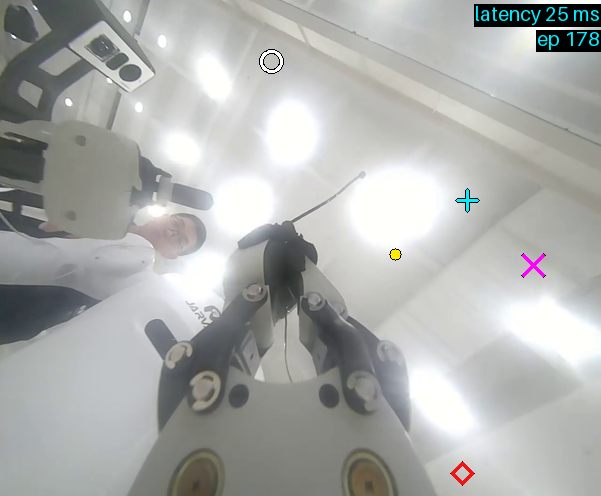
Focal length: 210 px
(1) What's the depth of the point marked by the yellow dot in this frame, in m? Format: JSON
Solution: {"estimate_m": 5.11}
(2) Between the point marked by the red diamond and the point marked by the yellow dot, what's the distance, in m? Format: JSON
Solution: {"estimate_m": 4.43}
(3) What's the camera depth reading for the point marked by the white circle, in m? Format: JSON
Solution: {"estimate_m": 4.99}
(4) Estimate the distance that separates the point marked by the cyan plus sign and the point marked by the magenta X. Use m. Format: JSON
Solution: {"estimate_m": 1.63}
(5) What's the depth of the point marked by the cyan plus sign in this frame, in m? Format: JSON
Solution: {"estimate_m": 4.34}
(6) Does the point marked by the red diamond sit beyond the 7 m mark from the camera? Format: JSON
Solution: {"estimate": false}
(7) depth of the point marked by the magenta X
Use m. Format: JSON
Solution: {"estimate_m": 3.93}
